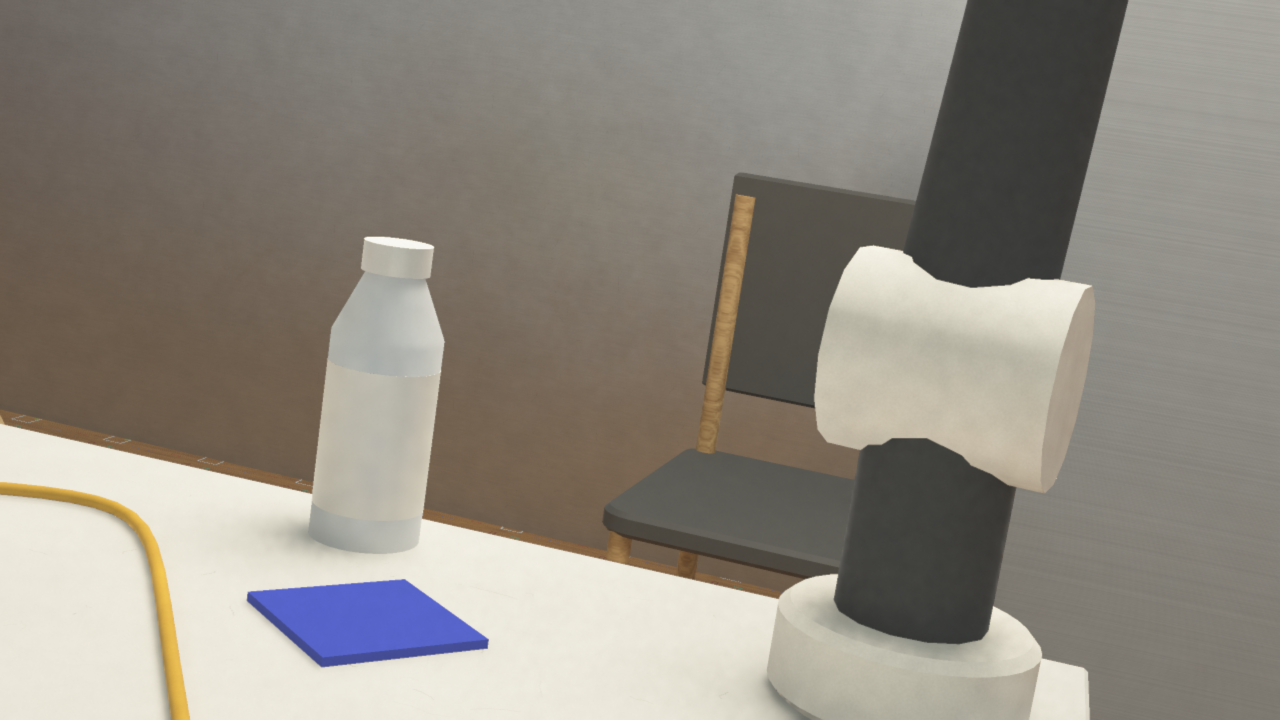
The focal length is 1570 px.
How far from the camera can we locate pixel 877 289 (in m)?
0.56

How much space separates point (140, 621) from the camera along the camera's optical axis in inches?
22.42

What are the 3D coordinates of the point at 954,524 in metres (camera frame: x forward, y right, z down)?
(0.559, 0.112, 0.058)

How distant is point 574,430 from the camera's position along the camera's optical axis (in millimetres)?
3225

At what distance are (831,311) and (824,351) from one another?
1.4 cm

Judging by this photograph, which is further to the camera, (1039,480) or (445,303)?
(445,303)

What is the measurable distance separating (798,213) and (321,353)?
1.54m

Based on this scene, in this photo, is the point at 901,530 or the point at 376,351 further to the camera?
the point at 376,351

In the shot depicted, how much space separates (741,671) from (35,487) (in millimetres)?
321

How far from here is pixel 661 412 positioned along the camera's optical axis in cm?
316.6

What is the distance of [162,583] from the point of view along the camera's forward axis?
595mm

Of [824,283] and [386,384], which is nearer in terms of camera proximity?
[386,384]

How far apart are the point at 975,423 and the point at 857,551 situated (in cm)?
7.0

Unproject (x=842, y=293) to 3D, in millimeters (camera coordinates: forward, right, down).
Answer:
(562, 72, -24)

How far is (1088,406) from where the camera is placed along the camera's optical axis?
210.8 centimetres

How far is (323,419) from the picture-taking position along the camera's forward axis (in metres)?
0.69

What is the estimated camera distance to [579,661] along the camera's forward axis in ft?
1.95

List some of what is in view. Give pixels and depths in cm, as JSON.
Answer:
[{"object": "bottle", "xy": [379, 405], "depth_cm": 67.0}]
